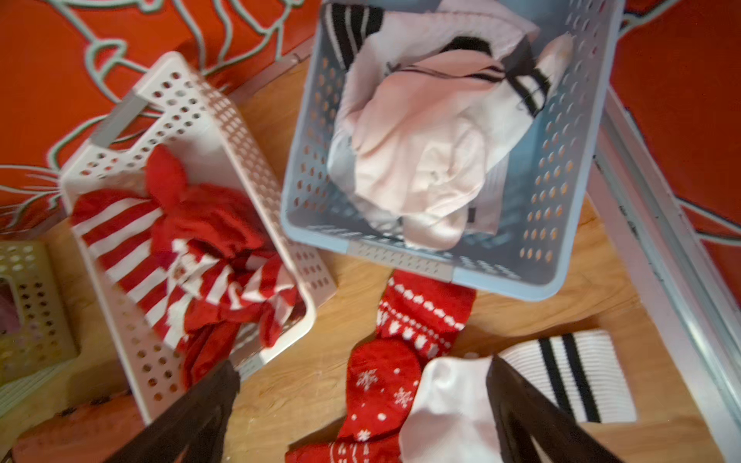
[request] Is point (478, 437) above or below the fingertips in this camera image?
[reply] below
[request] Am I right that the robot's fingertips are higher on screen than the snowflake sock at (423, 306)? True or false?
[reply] false
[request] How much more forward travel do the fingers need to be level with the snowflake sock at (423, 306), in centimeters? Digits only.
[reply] 14
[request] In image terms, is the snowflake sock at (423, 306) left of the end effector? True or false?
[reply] false
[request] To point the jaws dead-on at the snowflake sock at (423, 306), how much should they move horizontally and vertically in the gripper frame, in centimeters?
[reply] right by 6, down by 10
